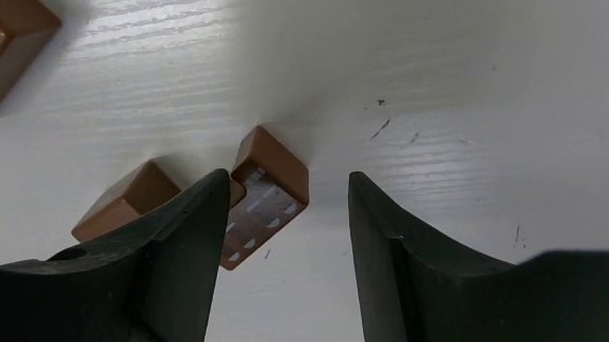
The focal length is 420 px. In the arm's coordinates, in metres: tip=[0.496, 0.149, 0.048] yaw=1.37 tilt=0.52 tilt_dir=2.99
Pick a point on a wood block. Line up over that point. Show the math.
Wood block: at (274, 177)
Going straight down, the gripper lands at: (287, 179)
Offset right in the picture ≈ -0.005 m
Offset up in the picture ≈ 0.002 m
Picture right, in the arm's axes = (cos(yaw), sin(yaw)) = (cos(1.37), sin(1.37)) = (0.199, 0.980)
Picture up, in the arm's axes = (-sin(yaw), cos(yaw)) = (-0.980, 0.199)
Move = offset right × picture right + offset up × picture up = -0.005 × (0.199, 0.980) + 0.002 × (-0.980, 0.199) = (-0.003, -0.005) m
New position = tip + move = (0.496, 0.149) + (-0.003, -0.005) = (0.493, 0.144) m
Length of the move = √((-0.003)² + (-0.005)²) = 0.006 m
Lined up before the move (within 0.02 m)? 0.006 < 0.02, so yes
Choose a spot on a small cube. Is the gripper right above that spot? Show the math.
Small cube: at (146, 188)
Going straight down, the gripper lands at: (287, 179)
Offset right in the picture ≈ -0.057 m
Offset up in the picture ≈ -0.011 m
Picture right, in the arm's axes = (cos(yaw), sin(yaw)) = (cos(1.37), sin(1.37)) = (0.199, 0.980)
Picture up, in the arm's axes = (-sin(yaw), cos(yaw)) = (-0.980, 0.199)
Move = offset right × picture right + offset up × picture up = -0.057 × (0.199, 0.980) + (-0.011) × (-0.980, 0.199) = (-0.001, -0.058) m
New position = tip + move = (0.496, 0.149) + (-0.001, -0.058) = (0.495, 0.091) m
Length of the move = √((-0.001)² + (-0.058)²) = 0.058 m
Lined up (within 0.02 m)? 0.058 ≥ 0.02, so no
